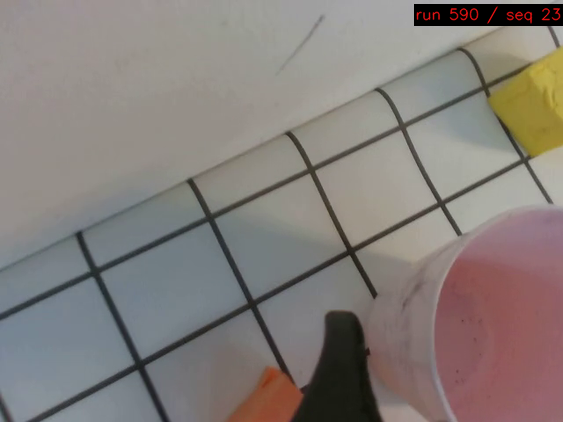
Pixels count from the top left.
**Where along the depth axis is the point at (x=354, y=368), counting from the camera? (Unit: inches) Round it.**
The depth is 3 in.

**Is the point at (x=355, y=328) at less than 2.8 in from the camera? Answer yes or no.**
No.

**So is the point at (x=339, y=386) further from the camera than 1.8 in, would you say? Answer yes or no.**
Yes.

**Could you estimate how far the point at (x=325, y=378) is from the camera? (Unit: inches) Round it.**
Somewhere near 3 in.

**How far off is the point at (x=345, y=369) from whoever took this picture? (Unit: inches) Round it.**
3 in, roughly.

